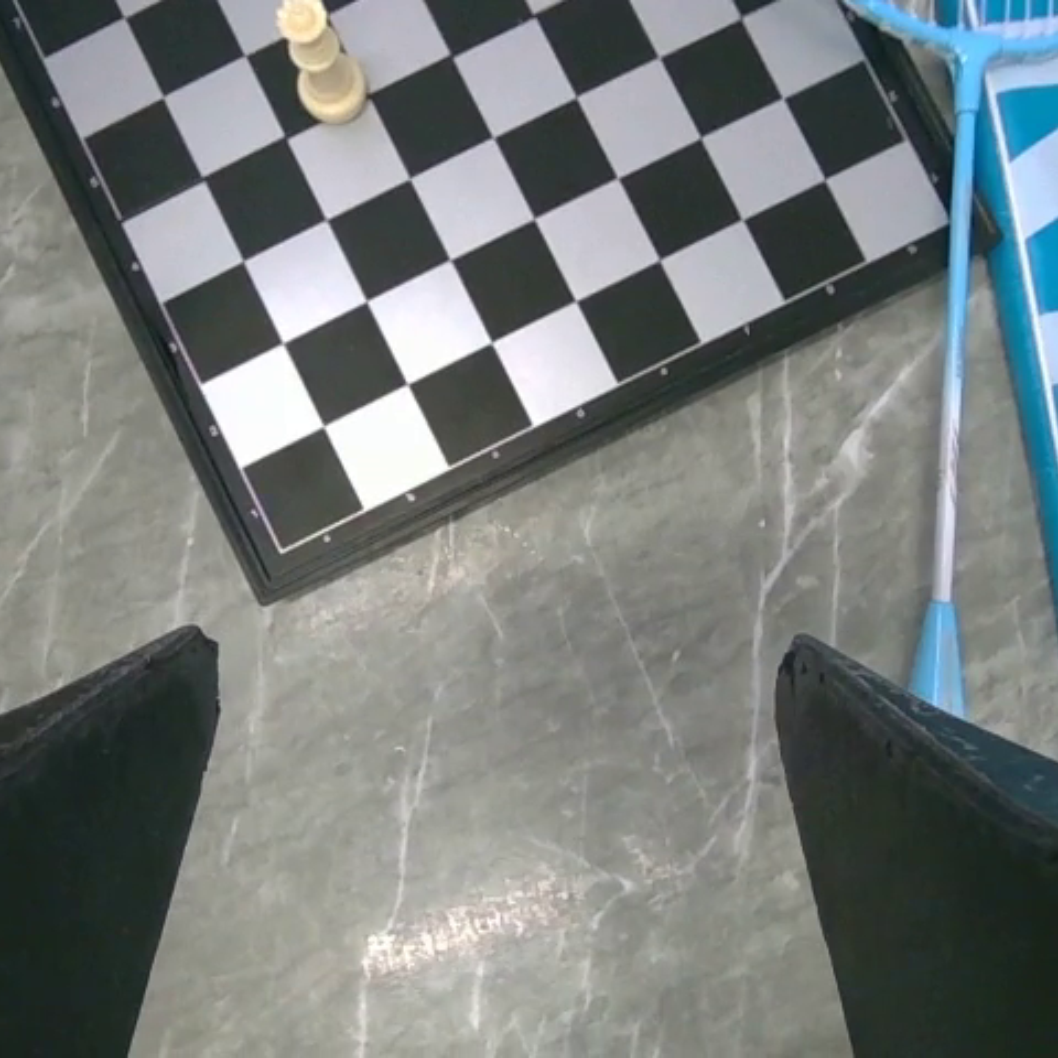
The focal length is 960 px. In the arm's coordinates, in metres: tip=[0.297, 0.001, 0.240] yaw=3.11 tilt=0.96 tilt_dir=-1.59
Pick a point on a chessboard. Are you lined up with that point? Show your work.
Chessboard: pixel (437, 285)
Going straight down, the gripper lands at: (528, 622)
Gap right in the picture ~ -0.035 m
Gap up in the picture ~ 0.128 m
Picture right, in the arm's axes = (cos(yaw), sin(yaw)) = (cos(3.11), sin(3.11)) = (-1.000, 0.032)
Picture up, in the arm's axes = (-sin(yaw), cos(yaw)) = (-0.032, -1.000)
Move = gap right * picture right + gap up * picture up = -0.035 * (-1.000, 0.032) + 0.128 * (-0.032, -1.000) = (0.031, -0.129) m
Target = tip + move = (0.297, 0.001) + (0.031, -0.129) = (0.328, -0.128) m
Distance to move = sqrt(0.031**2 + (-0.129)**2) = 0.133 m
Lined up (within 0.02 m)? 0.133 >= 0.02, so no
